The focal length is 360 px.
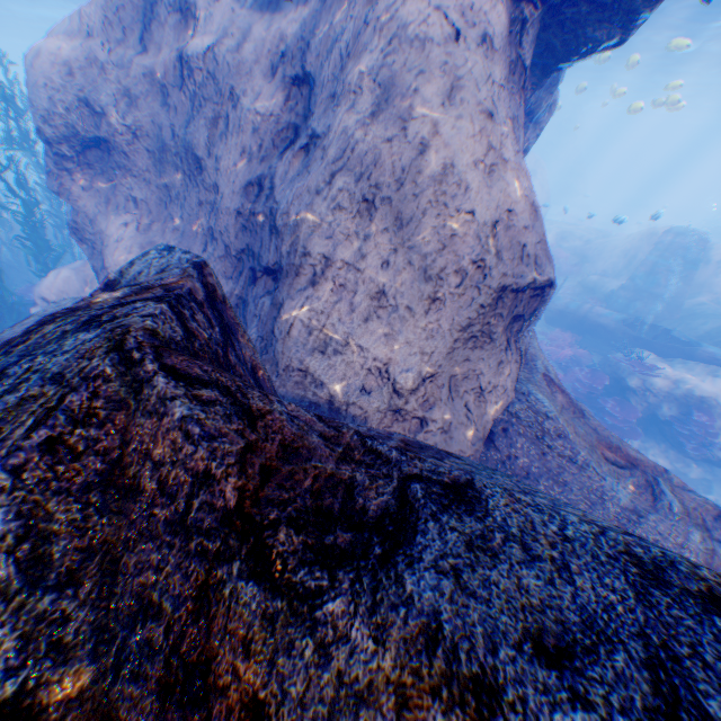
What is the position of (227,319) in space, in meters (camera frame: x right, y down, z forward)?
(-1.10, -0.34, 2.97)

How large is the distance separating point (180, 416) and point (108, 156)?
27.6ft

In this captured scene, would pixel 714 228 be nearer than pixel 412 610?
No

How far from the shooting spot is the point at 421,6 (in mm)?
4352

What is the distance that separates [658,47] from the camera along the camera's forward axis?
23.7m

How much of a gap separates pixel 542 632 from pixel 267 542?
0.94m

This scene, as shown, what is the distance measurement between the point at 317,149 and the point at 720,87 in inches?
1968

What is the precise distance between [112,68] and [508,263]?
312 inches

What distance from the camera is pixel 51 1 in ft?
90.6

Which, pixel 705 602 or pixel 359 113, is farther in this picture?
pixel 359 113

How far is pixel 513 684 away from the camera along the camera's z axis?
993 millimetres

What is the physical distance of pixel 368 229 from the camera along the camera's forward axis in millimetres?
4438

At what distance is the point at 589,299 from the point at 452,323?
16.1 meters

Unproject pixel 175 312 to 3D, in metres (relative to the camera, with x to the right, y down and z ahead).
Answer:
(-1.03, -0.27, 2.01)

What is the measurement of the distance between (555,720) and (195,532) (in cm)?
121

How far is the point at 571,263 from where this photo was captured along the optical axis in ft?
73.8

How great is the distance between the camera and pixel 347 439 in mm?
2172

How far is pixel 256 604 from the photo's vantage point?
119 centimetres

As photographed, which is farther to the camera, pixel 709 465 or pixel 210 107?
pixel 709 465

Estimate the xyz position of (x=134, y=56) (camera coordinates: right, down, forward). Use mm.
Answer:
(-4156, -5586, 6633)

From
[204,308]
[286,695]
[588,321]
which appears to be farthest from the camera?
[588,321]

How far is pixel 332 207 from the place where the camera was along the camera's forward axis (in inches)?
175

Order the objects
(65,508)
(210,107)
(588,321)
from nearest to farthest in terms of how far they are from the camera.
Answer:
1. (65,508)
2. (210,107)
3. (588,321)
